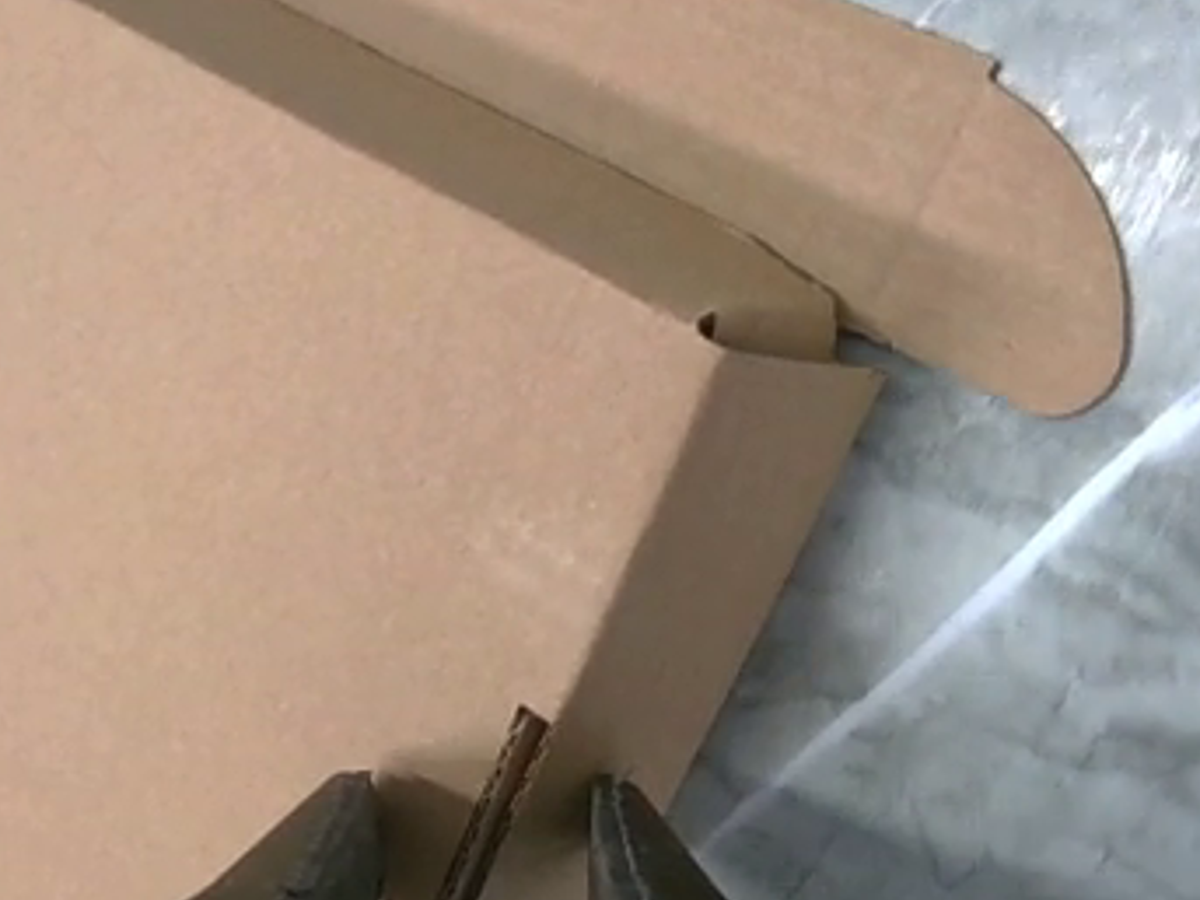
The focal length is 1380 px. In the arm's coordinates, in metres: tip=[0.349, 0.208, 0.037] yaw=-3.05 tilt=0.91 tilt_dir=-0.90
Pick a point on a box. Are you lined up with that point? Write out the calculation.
Box: at (250, 271)
Where the gripper would land if it went straight down: (480, 810)
Offset right in the picture ≈ -0.022 m
Offset up in the picture ≈ 0.057 m
Picture right, in the arm's axes = (cos(yaw), sin(yaw)) = (cos(-3.05), sin(-3.05)) = (-0.996, -0.091)
Picture up, in the arm's axes = (-sin(yaw), cos(yaw)) = (0.091, -0.996)
Move = offset right × picture right + offset up × picture up = -0.022 × (-0.996, -0.091) + 0.057 × (0.091, -0.996) = (0.027, -0.055) m
Target = tip + move = (0.349, 0.208) + (0.027, -0.055) = (0.376, 0.153) m
Distance to move = √(0.027² + (-0.055)²) = 0.061 m
Lined up (within 0.02 m)? 0.061 ≥ 0.02, so no
